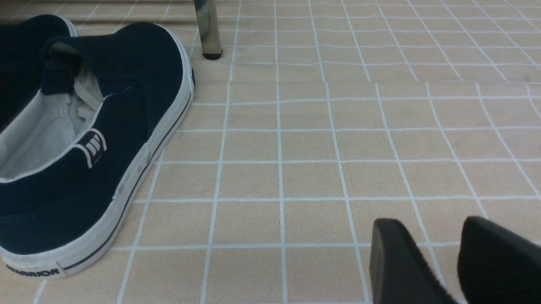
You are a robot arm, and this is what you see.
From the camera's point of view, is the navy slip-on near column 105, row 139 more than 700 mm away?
No
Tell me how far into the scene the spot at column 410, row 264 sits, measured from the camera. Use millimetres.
I'd say 92 mm.
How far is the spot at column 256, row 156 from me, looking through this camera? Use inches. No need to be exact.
Its depth is about 13 in.
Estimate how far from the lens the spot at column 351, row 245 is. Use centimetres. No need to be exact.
About 27 cm.
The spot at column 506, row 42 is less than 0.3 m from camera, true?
No
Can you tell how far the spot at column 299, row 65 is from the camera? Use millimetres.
Estimated at 444 mm.
